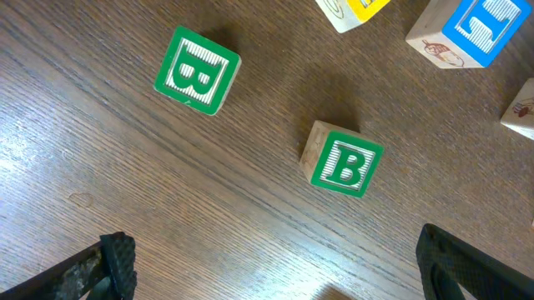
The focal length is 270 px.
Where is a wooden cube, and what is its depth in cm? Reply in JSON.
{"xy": [518, 117], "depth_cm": 15.7}
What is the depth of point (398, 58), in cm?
15.4
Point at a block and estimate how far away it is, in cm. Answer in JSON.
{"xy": [201, 65], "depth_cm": 12.1}
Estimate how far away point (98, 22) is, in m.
0.140
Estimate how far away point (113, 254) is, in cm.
7.8
